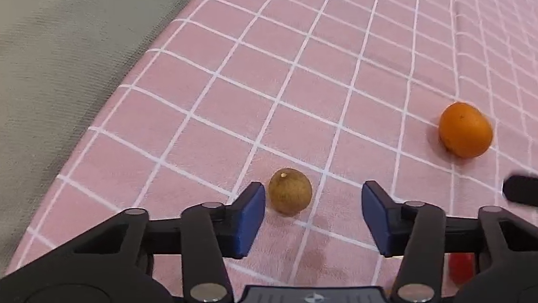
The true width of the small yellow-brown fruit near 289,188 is 2.6 centimeters.
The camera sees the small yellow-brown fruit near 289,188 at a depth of 19.0 centimeters.
